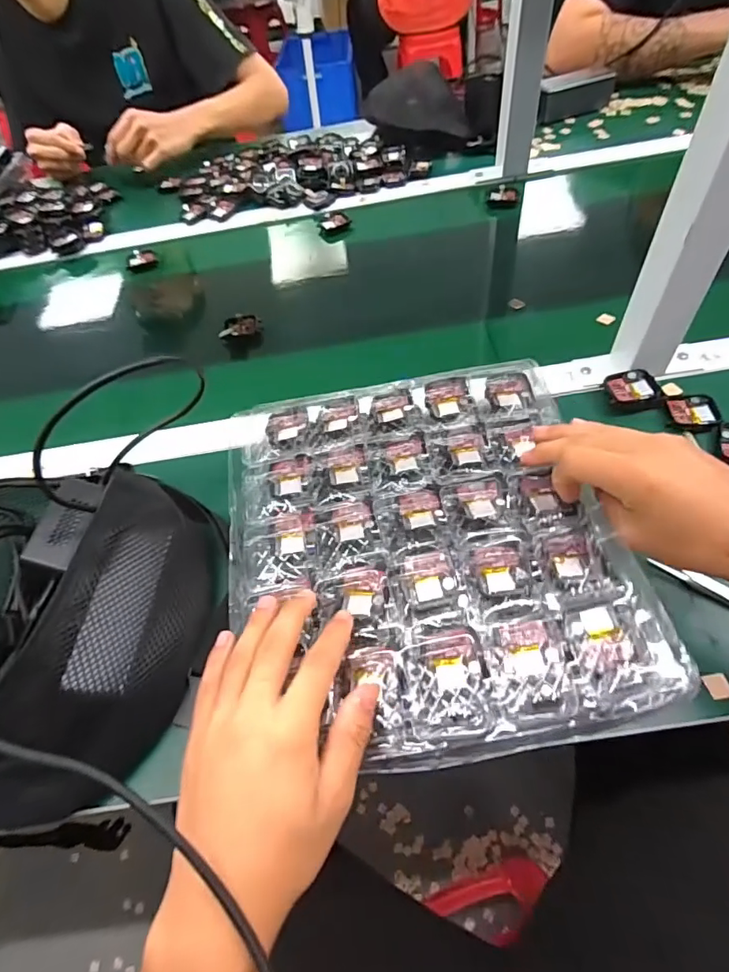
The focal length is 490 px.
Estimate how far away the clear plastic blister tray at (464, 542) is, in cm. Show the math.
Opposite edges: (229, 621), (671, 621)
True size ≈ 32.1 cm
Size in pixels = 671 − 229 = 442 px
Distance from the camera = focal length × true size ÷ size in pixels = 490 × 32.1 ÷ 442 = 35.6 cm
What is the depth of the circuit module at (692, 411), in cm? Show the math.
Opposite edges: (665, 413), (720, 413)
True size ≈ 5.1 cm
Size in pixels = 720 − 665 = 55 px
Distance from the camera = focal length × true size ÷ size in pixels = 490 × 5.1 ÷ 55 = 45.4 cm
